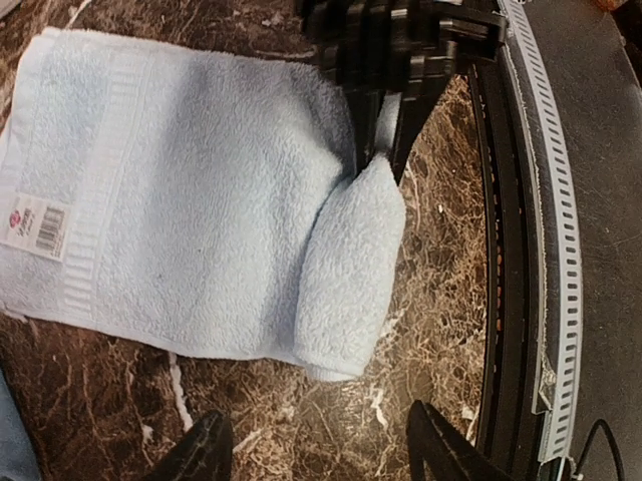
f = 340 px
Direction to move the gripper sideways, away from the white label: right.
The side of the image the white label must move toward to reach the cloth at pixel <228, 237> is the right.
